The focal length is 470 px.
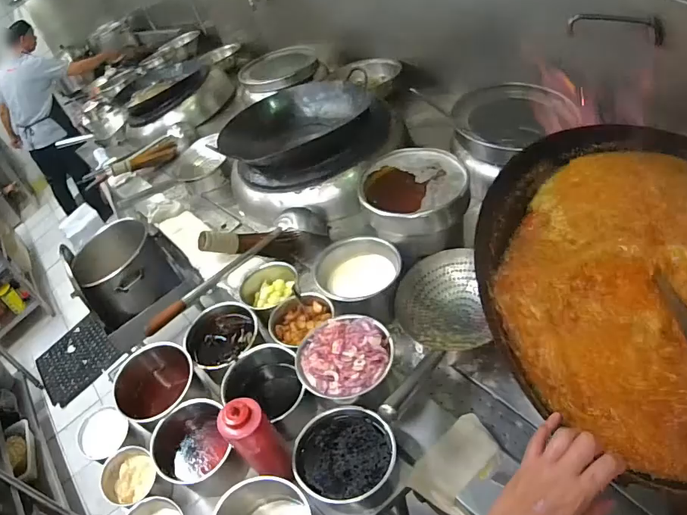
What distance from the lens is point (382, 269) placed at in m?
0.960

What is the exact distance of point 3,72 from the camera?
2.483 m

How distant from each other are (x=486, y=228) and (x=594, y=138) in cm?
37.9

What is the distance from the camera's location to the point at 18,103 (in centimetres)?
260.0

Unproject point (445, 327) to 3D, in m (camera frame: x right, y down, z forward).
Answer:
(0.204, 0.133, 0.903)

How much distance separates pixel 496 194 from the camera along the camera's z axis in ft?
2.404

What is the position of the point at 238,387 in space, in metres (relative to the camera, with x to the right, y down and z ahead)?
(-0.192, 0.241, 0.830)

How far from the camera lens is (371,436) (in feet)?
2.267

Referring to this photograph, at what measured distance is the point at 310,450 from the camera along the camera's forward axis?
0.698m

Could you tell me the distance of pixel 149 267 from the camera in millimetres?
1906

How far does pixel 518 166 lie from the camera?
767 mm

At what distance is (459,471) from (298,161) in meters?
0.886

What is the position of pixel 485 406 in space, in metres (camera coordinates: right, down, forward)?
(0.264, 0.259, 0.787)

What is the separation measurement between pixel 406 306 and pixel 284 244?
0.422m

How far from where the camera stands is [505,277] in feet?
2.084
